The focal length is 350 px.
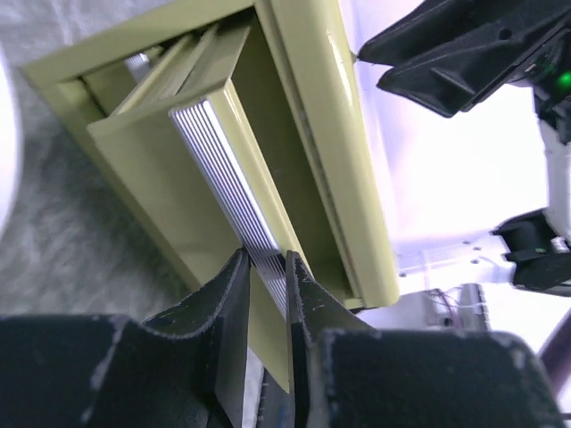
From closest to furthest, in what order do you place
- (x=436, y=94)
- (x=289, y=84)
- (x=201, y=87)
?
(x=201, y=87), (x=289, y=84), (x=436, y=94)

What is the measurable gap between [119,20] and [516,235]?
1.825 feet

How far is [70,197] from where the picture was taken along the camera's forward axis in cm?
21.7

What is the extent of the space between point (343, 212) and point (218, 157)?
0.147 meters

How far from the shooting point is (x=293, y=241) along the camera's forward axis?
0.148 metres

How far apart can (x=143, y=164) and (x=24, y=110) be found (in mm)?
131

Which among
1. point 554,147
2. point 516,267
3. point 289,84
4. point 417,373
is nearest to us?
point 417,373

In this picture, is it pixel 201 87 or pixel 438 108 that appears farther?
pixel 438 108

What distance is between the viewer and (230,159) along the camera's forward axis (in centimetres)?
11.4

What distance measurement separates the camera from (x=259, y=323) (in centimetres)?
18.9

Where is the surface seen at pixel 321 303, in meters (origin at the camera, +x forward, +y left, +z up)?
(0.088, -0.009, -0.022)

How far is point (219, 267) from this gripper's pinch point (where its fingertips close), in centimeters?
2.7

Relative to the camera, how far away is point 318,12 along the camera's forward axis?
0.170m

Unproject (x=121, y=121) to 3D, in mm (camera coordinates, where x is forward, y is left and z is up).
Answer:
(118, 55, 32)

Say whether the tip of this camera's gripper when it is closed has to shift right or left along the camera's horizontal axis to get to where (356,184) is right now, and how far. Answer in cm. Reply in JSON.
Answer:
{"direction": "right", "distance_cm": 5.4}

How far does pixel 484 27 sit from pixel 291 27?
132 millimetres

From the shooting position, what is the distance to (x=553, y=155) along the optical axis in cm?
38.1

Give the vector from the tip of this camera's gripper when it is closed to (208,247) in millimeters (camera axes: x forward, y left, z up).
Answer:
(3, 27, 4)

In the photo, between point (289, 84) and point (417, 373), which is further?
point (289, 84)

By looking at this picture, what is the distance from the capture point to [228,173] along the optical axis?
118 millimetres

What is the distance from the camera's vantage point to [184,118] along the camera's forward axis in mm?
105

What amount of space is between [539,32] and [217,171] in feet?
0.756

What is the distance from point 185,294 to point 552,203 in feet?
1.493

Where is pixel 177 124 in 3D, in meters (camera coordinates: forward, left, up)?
(0.106, 0.032, 0.028)

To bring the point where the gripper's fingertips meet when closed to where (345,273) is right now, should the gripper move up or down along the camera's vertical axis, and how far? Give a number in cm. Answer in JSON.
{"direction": "down", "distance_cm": 3.4}

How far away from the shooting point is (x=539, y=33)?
21.7 cm

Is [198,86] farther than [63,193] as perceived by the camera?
No
